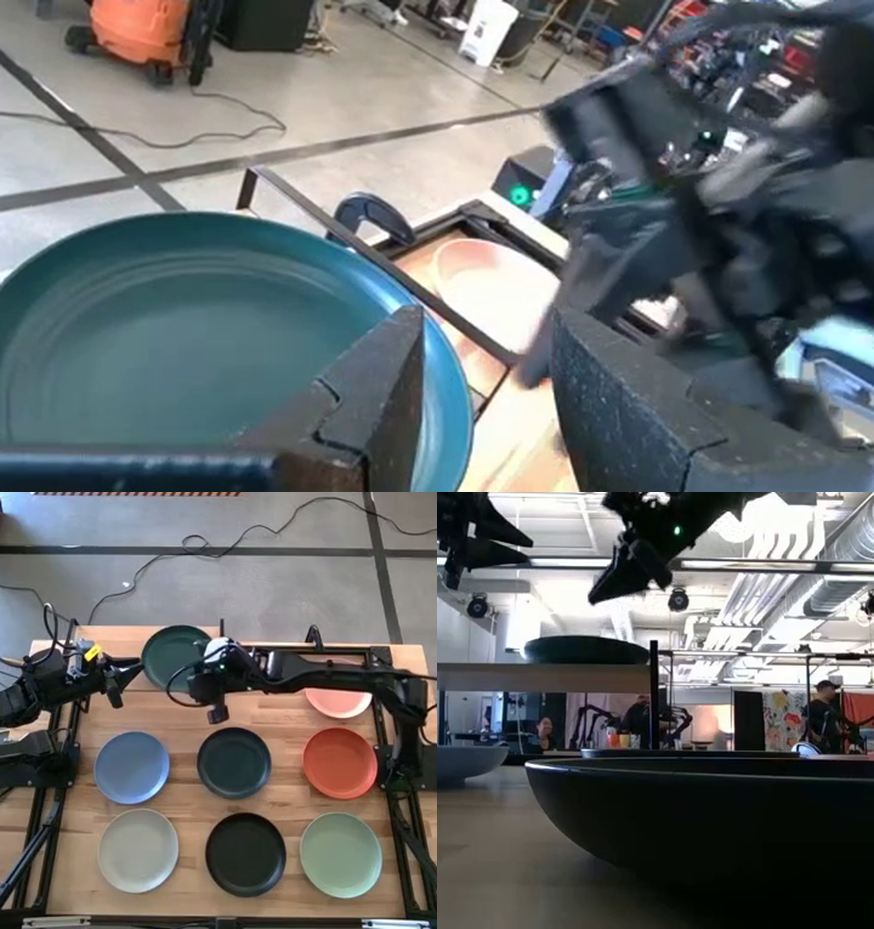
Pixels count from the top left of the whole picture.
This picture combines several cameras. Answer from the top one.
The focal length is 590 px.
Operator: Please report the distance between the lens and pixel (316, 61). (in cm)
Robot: 403.3cm
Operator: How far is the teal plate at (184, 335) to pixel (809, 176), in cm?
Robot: 26.9cm
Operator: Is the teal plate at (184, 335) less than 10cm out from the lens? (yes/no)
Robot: No
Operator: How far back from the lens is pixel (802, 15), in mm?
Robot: 210mm
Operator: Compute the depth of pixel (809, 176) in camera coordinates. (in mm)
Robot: 215mm
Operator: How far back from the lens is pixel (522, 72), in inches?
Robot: 219.8in
